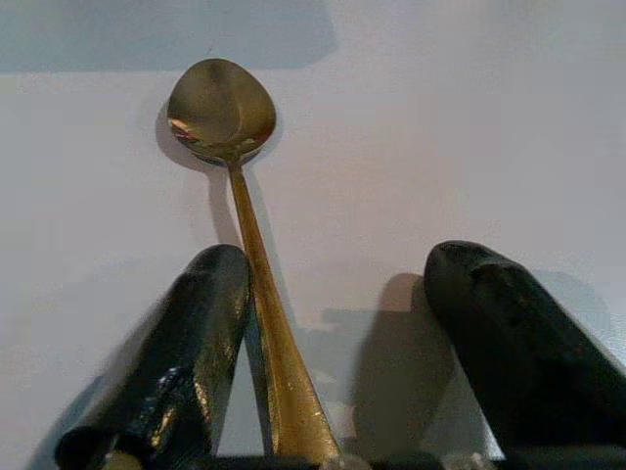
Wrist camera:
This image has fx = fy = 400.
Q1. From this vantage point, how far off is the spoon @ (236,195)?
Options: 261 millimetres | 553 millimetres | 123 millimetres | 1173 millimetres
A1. 123 millimetres

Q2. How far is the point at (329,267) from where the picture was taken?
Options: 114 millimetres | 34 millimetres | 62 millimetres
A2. 114 millimetres

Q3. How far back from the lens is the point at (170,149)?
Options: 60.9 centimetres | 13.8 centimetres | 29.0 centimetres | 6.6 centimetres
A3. 13.8 centimetres

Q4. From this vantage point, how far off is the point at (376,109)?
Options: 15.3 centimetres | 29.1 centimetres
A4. 15.3 centimetres

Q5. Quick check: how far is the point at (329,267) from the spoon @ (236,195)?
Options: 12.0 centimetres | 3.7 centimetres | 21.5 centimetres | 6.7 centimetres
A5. 3.7 centimetres

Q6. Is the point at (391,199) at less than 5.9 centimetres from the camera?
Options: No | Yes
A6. No

